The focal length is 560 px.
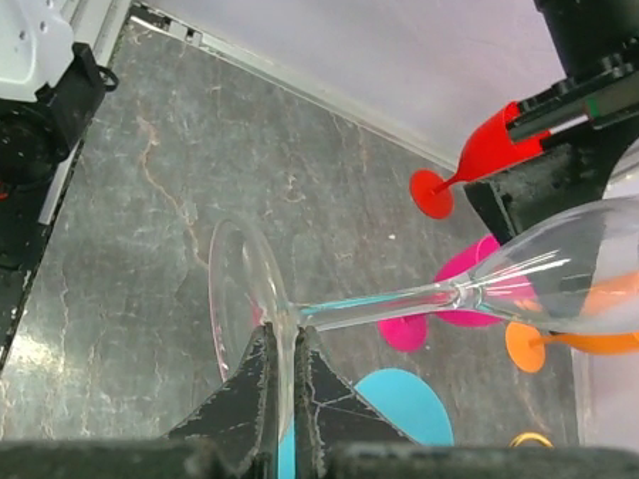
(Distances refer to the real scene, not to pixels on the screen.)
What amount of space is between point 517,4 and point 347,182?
28.3cm

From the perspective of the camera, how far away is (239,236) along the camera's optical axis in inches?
22.98

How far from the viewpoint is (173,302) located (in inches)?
20.70

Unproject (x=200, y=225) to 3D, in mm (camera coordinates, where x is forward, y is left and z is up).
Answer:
(573, 123, 14)

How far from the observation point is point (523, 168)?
0.847 feet

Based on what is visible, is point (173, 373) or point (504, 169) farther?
point (173, 373)

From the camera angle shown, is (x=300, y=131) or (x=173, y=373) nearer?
(x=173, y=373)

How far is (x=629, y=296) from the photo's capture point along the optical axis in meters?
0.20

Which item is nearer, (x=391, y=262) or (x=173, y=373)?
(x=173, y=373)

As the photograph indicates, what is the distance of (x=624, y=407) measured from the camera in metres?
0.72

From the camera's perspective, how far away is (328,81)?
80.2 cm

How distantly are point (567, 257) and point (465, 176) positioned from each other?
0.53 metres

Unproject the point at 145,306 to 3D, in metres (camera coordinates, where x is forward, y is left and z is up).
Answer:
(0.509, 0.163, -0.062)

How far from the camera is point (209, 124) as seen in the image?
24.77 inches

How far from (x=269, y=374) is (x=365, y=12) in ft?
2.20

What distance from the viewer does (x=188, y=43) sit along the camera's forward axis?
66.5cm

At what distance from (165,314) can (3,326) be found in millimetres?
138
